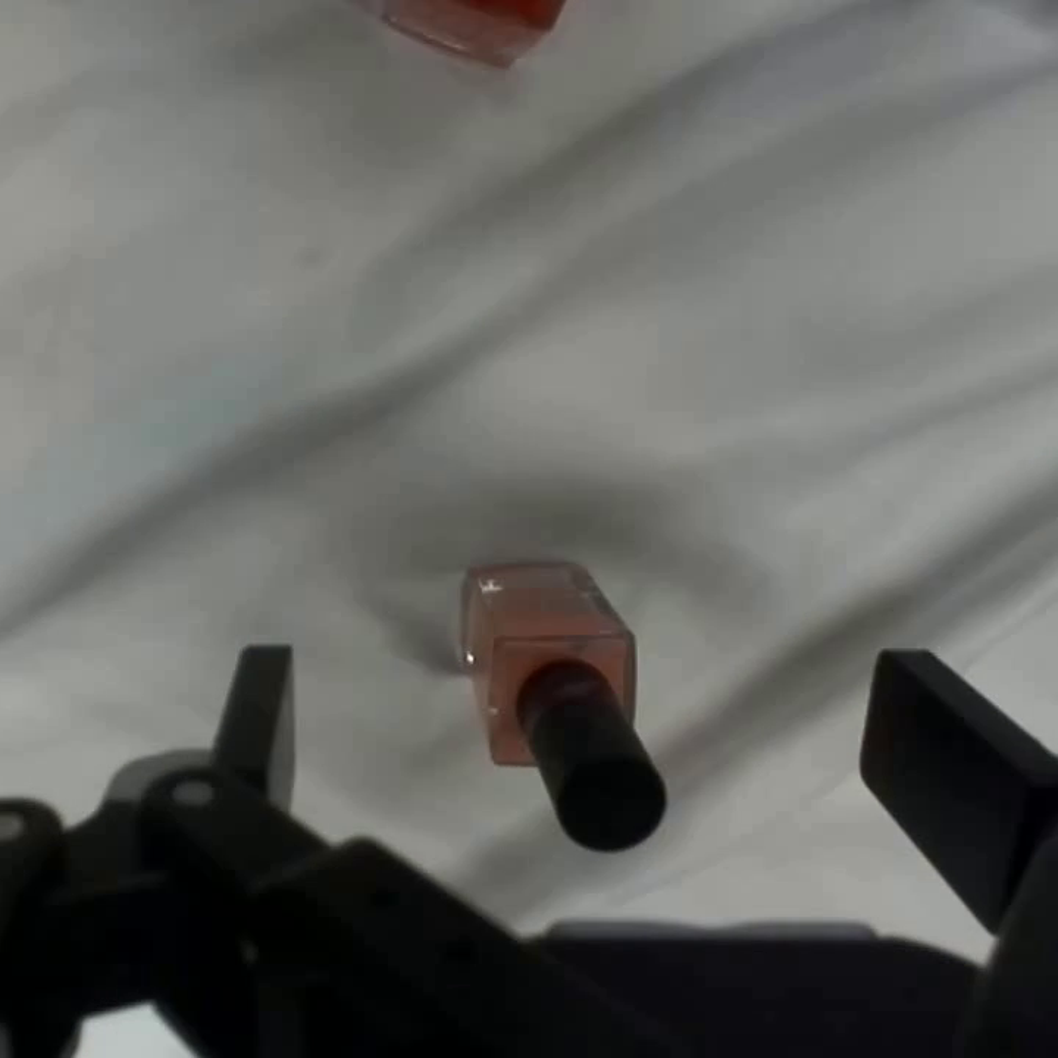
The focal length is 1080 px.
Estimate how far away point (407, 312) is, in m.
0.22
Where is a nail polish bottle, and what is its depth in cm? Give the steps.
Location: (548, 644)
Opposite edges: (482, 721), (633, 690)
Span in the image = √((633 − 482)² + (721 − 690)²) = 154 px
Real span ≈ 2.8 cm
Distance from the camera = focal length × real span / span in the image = 1080 × 2.8 / 154 = 19.6 cm
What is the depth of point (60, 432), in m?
0.22
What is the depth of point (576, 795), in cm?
16.3
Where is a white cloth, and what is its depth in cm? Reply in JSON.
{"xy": [137, 321], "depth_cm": 21.5}
